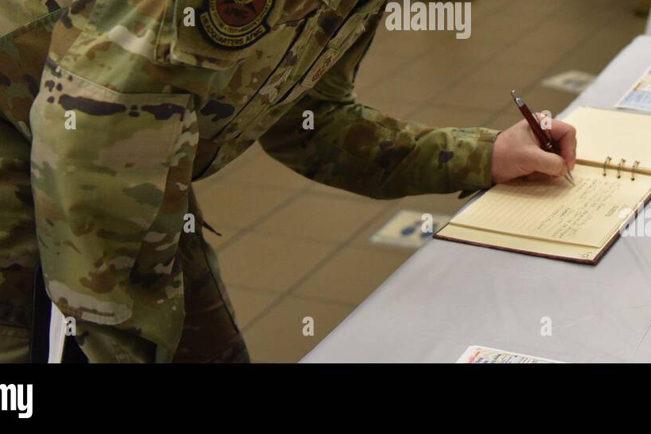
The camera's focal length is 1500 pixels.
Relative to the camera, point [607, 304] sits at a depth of 141 centimeters.
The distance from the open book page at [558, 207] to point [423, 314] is 25 centimeters.
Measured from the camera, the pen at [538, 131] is 164 centimeters away.
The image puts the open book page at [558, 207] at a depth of 158 centimeters.
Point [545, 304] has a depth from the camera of 141 centimeters.
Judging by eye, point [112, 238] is 132 centimeters from the camera.
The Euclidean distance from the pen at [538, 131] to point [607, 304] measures 28 centimeters.
